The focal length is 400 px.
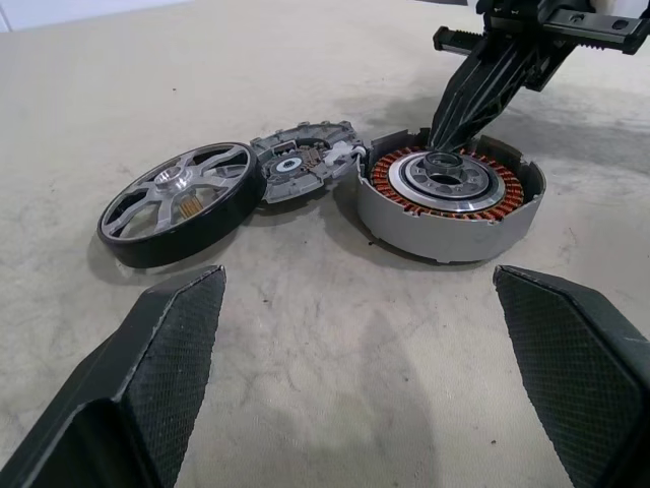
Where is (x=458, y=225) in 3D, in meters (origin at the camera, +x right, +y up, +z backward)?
(0.054, 0.008, -0.166)

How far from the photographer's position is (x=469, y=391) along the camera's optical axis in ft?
0.454

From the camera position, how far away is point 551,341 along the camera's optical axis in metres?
0.079

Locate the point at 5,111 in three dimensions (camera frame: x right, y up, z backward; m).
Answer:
(-0.270, 0.112, -0.329)

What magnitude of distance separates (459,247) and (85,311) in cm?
16.2

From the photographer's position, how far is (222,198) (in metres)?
0.174

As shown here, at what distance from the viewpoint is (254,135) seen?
11.50 inches

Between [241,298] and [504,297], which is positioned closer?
[504,297]

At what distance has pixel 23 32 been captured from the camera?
53.3 centimetres

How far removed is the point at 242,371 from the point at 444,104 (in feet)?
0.566

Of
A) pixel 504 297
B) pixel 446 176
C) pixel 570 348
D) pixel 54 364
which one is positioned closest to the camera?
pixel 570 348

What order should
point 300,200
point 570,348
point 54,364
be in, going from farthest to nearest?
point 300,200 → point 54,364 → point 570,348

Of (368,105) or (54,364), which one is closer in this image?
(54,364)

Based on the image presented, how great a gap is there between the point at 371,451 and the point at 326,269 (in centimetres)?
8.3

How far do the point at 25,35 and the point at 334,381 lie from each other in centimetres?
64.0

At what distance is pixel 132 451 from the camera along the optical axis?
0.197 feet

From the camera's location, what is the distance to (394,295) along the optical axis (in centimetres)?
17.3

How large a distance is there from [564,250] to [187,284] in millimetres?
182

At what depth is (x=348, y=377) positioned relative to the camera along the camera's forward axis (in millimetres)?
143

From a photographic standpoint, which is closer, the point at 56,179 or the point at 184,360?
the point at 184,360

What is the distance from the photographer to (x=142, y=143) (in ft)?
0.930

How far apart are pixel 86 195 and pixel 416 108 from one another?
0.253 meters

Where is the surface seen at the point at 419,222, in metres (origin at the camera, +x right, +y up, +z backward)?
(0.039, 0.010, -0.172)
